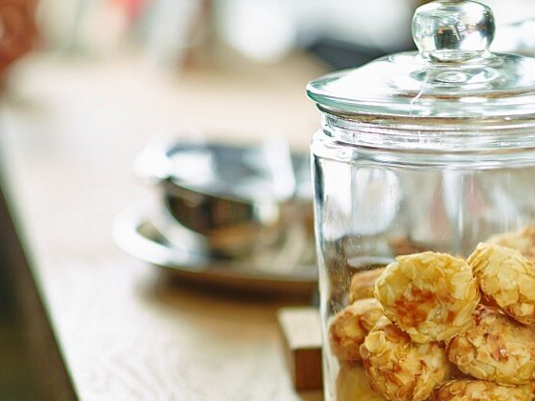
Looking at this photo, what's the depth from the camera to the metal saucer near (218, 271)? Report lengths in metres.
1.305 metres

